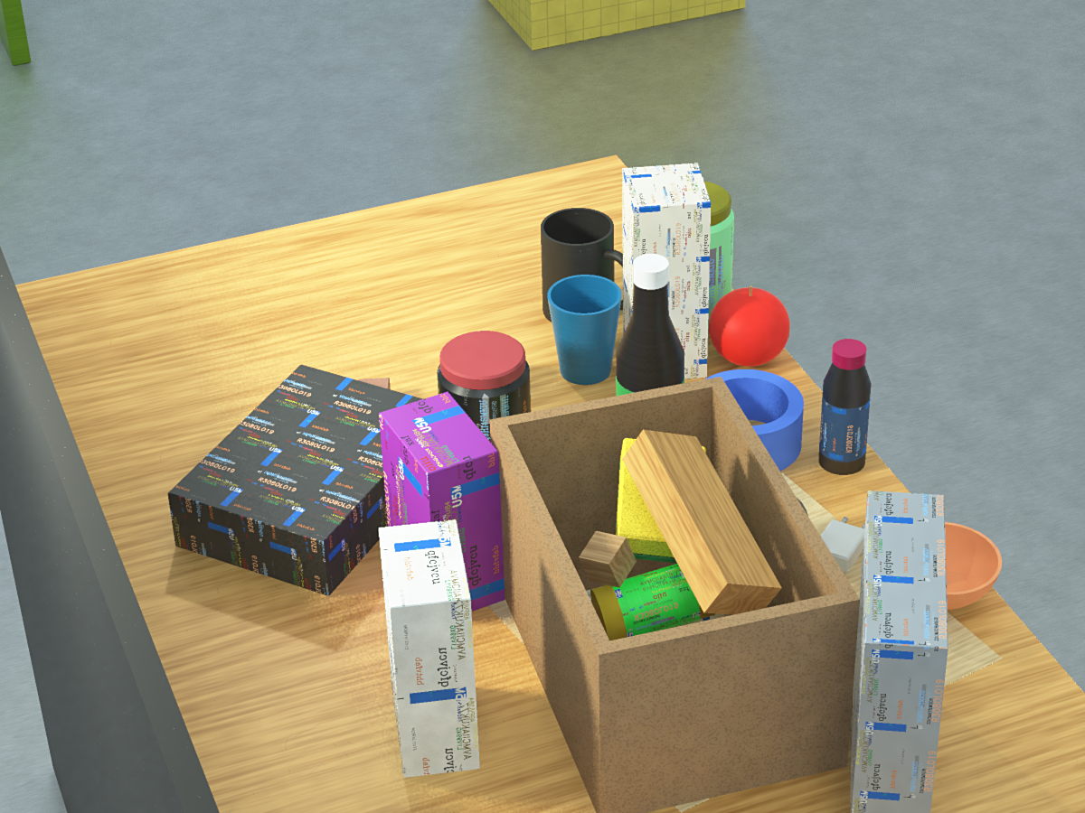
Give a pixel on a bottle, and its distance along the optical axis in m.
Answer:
(844,409), 2.025 m

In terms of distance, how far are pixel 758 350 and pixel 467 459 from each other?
440 millimetres

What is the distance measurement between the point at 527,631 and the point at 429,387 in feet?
1.30

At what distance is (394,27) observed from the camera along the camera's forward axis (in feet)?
14.30

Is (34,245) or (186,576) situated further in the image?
(34,245)

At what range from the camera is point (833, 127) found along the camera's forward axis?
399.9 cm

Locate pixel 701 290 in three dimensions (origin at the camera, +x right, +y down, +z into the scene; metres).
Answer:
(0.149, -0.109, 2.138)

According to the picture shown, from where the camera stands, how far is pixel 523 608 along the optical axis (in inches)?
73.51

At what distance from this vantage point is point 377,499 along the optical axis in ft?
6.50

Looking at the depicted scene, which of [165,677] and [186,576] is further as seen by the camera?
[186,576]

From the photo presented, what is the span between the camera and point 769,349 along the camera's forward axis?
217.6 centimetres

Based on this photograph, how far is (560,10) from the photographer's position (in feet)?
13.90

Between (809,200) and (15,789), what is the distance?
5.642 ft

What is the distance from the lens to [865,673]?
1.60m

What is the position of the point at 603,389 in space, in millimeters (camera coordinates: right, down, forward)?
(59, -16, 2186)

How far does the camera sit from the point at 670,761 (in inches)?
67.20

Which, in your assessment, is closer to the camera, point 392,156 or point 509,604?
point 509,604

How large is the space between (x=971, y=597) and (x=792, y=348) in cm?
158.3
